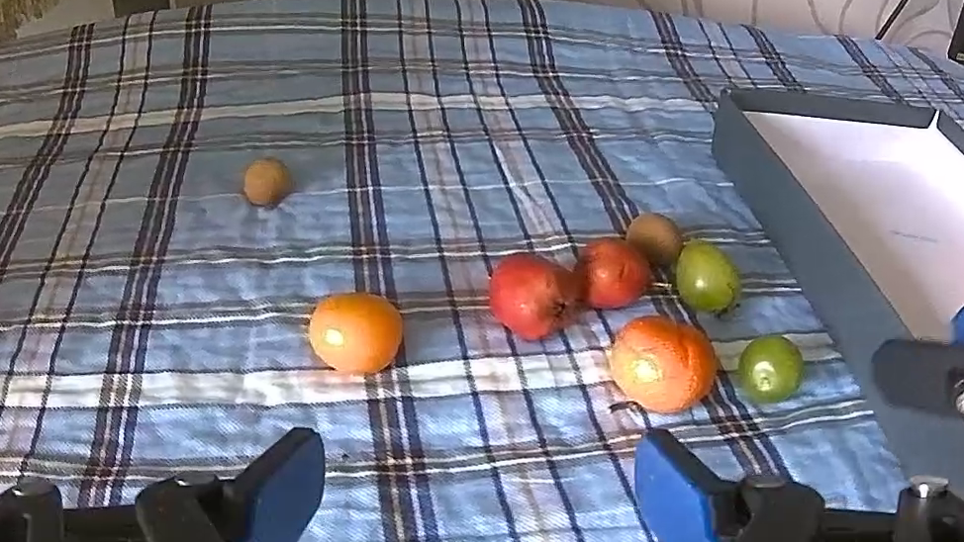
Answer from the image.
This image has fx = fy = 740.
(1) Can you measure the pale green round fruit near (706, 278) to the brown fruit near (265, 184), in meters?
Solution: 0.210 m
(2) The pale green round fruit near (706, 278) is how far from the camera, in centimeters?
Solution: 30.4 cm
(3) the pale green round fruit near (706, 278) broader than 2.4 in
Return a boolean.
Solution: false
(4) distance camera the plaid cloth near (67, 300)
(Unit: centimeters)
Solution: 29.4 cm
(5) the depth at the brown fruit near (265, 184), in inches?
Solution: 13.7 in
